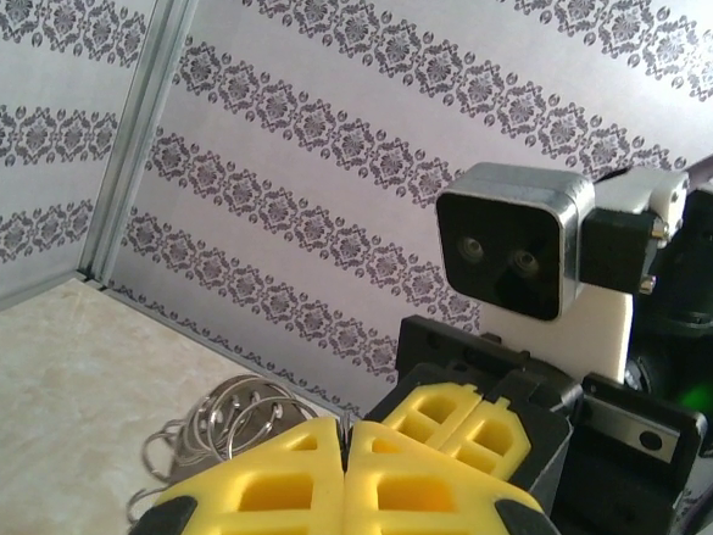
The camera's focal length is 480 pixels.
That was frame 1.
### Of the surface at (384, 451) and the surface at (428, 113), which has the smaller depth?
the surface at (384, 451)

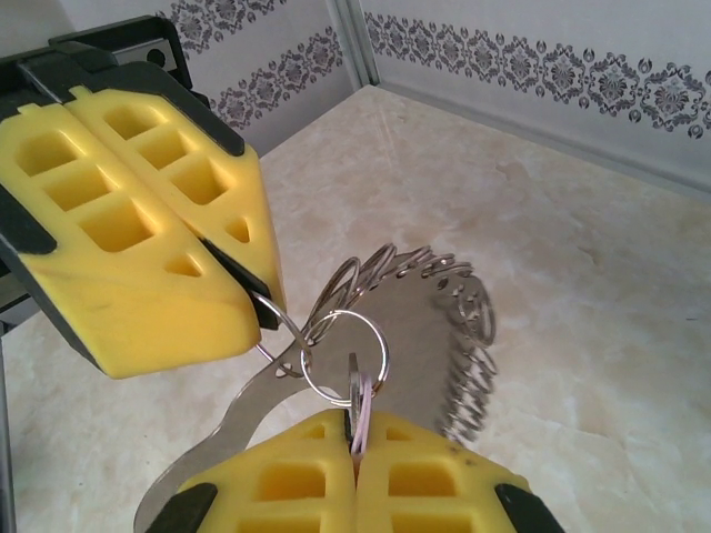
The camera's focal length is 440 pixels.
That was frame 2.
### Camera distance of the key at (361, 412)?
around 8.0 cm

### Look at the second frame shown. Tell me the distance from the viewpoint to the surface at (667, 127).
around 44.4 cm

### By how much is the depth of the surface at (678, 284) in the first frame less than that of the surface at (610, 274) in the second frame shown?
20.8 cm

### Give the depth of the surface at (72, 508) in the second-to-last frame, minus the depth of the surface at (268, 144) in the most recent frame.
-38.5 cm

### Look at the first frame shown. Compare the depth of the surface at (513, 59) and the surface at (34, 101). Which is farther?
the surface at (513, 59)

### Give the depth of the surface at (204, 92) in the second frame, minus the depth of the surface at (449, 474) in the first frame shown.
60.4 cm

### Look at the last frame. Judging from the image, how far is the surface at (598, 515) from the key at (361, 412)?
around 30.2 cm

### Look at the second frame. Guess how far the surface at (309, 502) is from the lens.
around 6.0 cm

